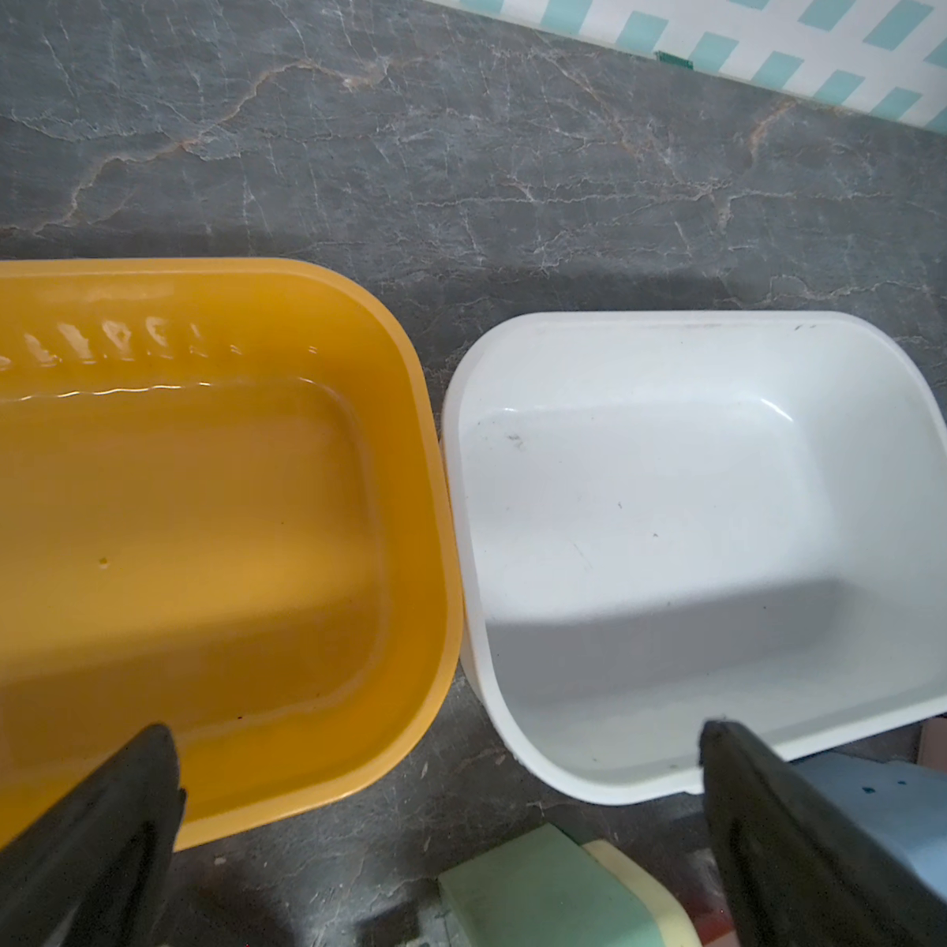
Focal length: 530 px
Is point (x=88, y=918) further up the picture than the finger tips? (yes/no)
No

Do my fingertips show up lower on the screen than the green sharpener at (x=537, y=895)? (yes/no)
No

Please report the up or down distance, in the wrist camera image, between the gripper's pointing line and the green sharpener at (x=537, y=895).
105 mm down

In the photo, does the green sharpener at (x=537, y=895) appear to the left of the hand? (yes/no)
No

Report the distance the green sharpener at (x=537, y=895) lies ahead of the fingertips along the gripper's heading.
~30 mm

